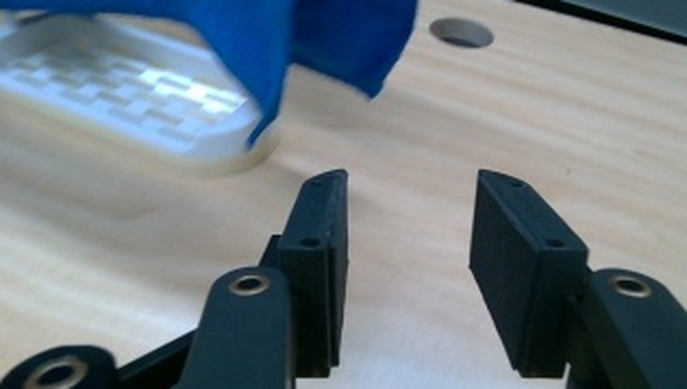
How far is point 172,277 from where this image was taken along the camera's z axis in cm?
18.9

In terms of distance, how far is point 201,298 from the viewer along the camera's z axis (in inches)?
7.20

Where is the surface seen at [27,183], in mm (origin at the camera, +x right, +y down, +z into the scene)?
(-142, -5, 221)

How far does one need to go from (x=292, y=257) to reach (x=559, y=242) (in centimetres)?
4.3

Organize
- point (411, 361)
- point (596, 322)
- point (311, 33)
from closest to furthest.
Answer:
point (596, 322)
point (411, 361)
point (311, 33)

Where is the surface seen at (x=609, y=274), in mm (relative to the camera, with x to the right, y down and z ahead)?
(41, 12, 70)

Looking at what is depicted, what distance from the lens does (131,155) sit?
0.775 ft

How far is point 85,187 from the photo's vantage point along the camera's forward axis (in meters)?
0.221

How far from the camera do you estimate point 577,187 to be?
24.0 centimetres

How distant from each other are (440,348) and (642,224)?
0.422 feet

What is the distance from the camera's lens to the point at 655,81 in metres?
0.321

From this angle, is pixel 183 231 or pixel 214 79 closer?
pixel 183 231

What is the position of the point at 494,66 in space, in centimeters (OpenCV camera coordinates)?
(10.5, -8.9, 32.2)

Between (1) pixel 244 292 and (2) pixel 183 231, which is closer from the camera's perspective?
(1) pixel 244 292

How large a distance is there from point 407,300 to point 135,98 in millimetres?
174

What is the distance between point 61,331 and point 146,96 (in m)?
0.128

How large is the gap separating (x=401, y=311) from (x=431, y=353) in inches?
0.78

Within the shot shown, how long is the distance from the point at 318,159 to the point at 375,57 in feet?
0.215

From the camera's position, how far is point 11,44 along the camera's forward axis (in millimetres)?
264

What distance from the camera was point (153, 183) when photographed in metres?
0.225

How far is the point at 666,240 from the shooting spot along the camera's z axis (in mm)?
217

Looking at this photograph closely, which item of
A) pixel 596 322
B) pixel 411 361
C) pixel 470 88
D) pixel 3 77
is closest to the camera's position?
pixel 596 322

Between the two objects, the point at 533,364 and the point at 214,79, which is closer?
the point at 533,364
